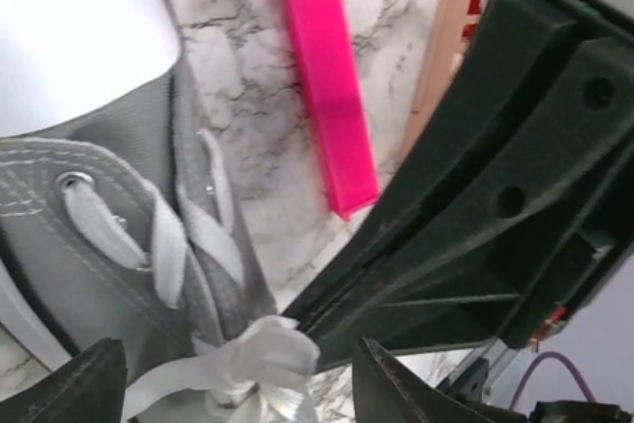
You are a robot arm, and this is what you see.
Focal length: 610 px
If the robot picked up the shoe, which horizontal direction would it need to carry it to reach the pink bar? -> right
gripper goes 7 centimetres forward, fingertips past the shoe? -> yes
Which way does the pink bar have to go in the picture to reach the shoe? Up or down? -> down
